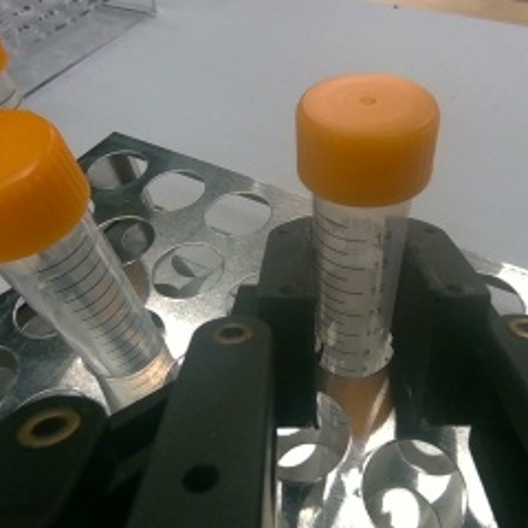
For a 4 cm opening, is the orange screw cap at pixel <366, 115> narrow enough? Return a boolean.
true
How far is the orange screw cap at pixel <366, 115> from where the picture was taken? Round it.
6 cm from the camera.
